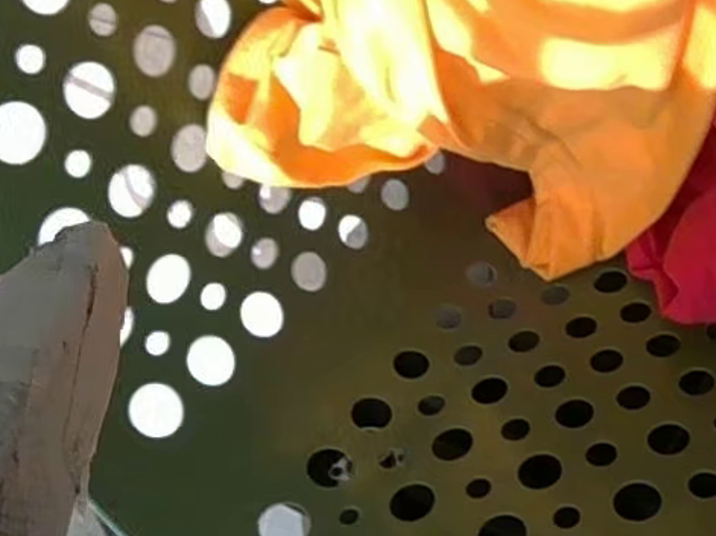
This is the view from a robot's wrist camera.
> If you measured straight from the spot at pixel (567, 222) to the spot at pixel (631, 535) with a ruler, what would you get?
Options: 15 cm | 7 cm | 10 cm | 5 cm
15 cm
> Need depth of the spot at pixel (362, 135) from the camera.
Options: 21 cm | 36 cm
36 cm
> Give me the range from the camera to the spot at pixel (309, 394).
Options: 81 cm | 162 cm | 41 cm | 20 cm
41 cm
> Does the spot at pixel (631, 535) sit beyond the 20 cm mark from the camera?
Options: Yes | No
Yes
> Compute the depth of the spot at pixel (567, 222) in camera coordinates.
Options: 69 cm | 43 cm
43 cm
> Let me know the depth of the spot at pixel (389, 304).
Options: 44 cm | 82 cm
44 cm
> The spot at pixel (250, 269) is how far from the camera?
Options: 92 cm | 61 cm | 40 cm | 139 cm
40 cm
